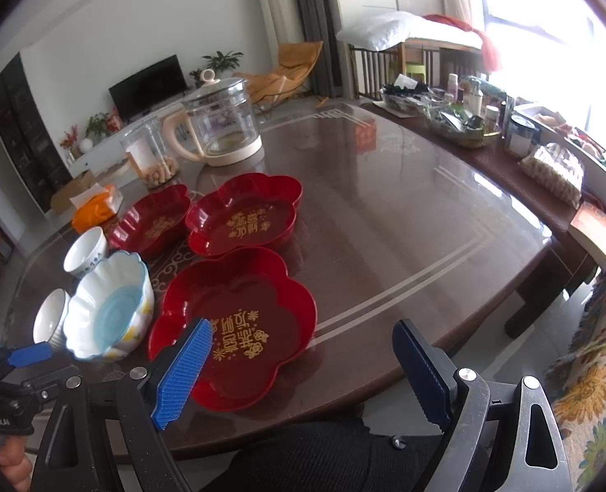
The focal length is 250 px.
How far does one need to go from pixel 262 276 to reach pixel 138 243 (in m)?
0.278

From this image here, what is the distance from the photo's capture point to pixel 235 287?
0.298 metres

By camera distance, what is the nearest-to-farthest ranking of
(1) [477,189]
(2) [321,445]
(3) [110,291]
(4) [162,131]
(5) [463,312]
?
(2) [321,445], (5) [463,312], (3) [110,291], (1) [477,189], (4) [162,131]

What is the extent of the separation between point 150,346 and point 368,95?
8.493 feet

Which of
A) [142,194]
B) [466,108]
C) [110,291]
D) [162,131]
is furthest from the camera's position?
[466,108]

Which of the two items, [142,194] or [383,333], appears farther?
[142,194]

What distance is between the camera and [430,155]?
0.448m

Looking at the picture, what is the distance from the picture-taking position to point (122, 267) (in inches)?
12.56

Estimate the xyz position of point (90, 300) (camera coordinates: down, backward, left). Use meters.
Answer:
(0.085, -0.296, 0.340)

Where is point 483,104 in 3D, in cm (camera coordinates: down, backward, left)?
(-50.1, -62.1, -63.5)

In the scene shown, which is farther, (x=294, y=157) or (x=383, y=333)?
(x=294, y=157)

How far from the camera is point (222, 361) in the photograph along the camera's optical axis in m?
0.237

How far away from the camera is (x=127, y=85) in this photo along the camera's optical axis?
6.208 ft

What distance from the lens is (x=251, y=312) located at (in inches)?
10.74

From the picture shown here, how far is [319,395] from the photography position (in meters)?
0.207

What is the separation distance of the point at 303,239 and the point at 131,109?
3.051 meters

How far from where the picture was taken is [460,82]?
0.696 meters

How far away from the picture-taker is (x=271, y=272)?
288 millimetres

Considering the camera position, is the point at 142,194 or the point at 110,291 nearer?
the point at 110,291

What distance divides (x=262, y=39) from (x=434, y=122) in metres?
2.691

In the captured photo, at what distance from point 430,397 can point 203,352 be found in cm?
9.6

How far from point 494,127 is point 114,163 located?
3.331m

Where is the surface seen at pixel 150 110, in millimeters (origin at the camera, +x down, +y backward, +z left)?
(-1565, -2227, 1734)
